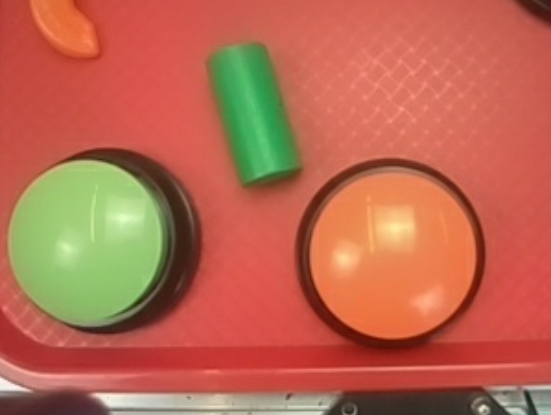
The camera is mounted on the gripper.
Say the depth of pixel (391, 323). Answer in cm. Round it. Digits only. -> 24
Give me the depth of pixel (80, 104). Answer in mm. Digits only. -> 316
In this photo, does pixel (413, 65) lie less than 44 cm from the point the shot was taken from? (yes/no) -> Yes
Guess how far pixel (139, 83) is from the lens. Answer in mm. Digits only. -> 314
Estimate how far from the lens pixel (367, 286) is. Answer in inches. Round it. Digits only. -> 10
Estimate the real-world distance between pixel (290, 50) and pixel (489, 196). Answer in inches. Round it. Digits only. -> 5
